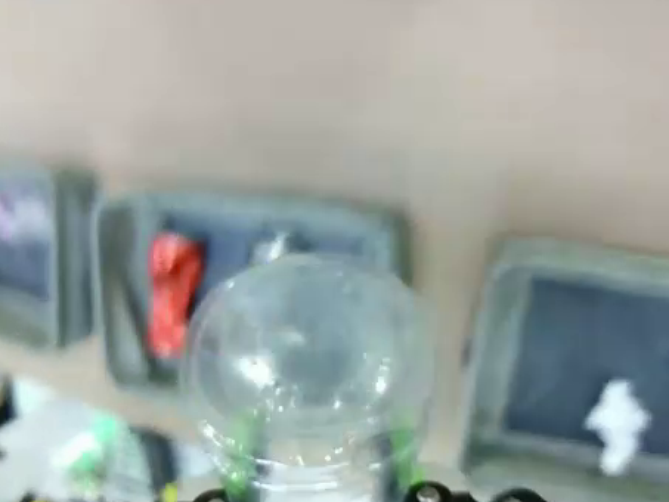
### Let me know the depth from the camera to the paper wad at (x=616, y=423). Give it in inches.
About 17.0 inches

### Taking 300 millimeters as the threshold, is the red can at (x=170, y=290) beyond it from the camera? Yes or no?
Yes

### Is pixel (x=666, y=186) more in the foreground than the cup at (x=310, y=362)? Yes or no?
No

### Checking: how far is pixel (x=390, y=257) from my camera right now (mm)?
About 423 millimeters

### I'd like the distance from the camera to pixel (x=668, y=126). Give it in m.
About 0.411 meters

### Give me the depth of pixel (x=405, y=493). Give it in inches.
About 4.2 inches

